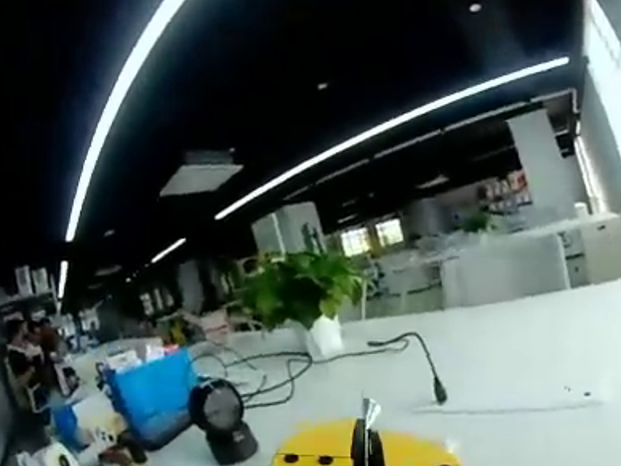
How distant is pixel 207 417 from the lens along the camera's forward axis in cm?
44.9

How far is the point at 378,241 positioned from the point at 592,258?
341.4 cm

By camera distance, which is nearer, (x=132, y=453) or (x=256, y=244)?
(x=132, y=453)

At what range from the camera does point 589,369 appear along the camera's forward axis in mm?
341

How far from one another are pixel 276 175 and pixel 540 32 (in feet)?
12.681

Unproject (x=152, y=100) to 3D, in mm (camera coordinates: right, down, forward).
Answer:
(-1498, -1213, 2718)

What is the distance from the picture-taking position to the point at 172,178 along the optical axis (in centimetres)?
404.8

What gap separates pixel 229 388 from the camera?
48.6 centimetres

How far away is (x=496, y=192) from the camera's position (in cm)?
484.9

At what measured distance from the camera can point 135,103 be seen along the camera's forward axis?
105.00 inches

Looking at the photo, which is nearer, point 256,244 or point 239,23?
point 239,23

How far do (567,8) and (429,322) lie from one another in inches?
126.46

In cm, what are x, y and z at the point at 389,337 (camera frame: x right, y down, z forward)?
(21.9, 29.5, 90.9)

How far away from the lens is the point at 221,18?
2.033m

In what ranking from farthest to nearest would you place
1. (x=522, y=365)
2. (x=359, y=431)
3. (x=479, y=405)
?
(x=522, y=365), (x=479, y=405), (x=359, y=431)

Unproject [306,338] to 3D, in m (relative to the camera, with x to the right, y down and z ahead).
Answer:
(-0.018, 0.307, 0.963)

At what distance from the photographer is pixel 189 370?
77.7cm

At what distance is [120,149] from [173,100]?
100.0 centimetres

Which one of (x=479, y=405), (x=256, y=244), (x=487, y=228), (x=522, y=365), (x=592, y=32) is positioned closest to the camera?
(x=479, y=405)

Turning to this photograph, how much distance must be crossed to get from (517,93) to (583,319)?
4.521 meters

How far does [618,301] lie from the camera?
0.503 metres

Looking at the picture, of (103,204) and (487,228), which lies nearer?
(487,228)

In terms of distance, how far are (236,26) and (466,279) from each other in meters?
2.312
